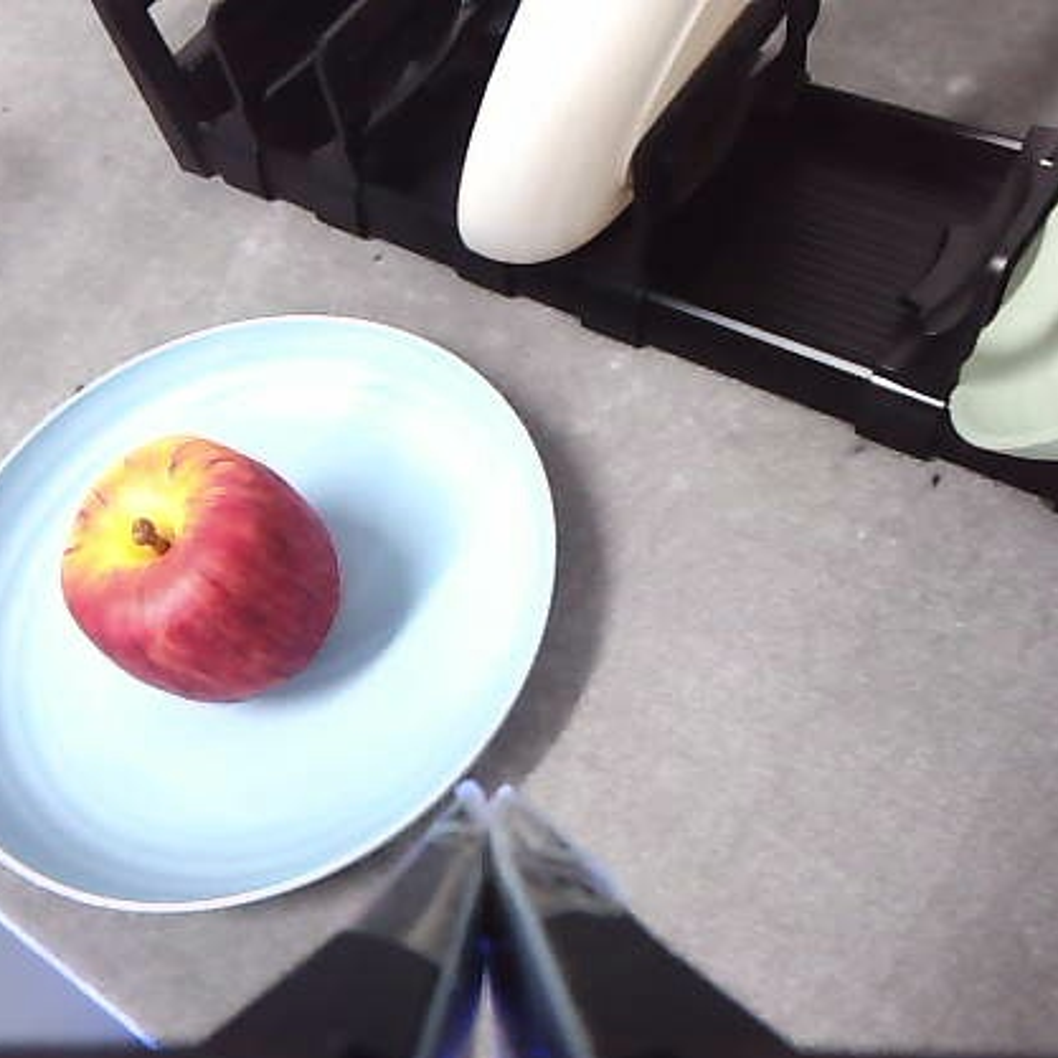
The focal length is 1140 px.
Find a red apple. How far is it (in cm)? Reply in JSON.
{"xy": [196, 567], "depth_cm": 29.3}
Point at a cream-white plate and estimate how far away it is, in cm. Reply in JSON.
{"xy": [587, 115], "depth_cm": 27.6}
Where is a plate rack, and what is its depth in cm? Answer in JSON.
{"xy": [800, 252], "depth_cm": 38.7}
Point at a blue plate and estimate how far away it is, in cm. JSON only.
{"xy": [394, 508], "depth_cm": 37.3}
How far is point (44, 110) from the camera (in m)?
0.516
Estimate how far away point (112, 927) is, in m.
0.328
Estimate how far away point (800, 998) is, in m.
0.283
